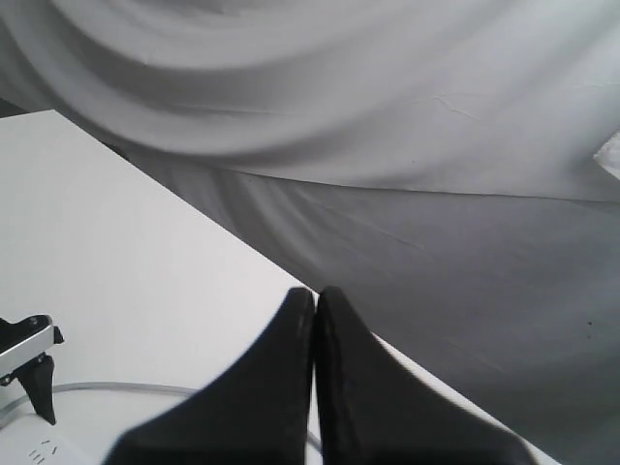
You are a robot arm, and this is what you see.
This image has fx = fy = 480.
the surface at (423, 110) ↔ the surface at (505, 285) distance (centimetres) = 47.8
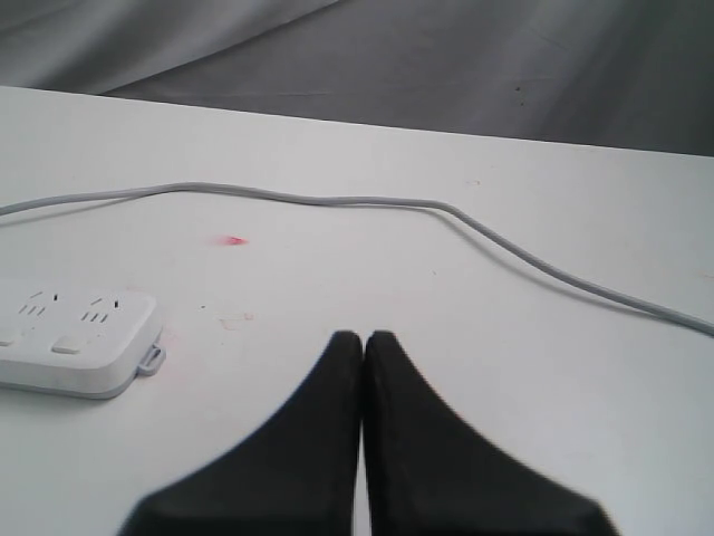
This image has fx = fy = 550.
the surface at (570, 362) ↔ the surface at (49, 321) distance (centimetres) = 33.7
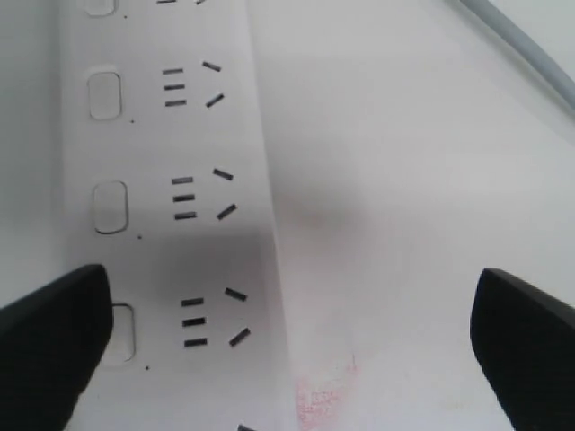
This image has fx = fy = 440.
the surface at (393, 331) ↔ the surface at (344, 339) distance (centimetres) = 2.0
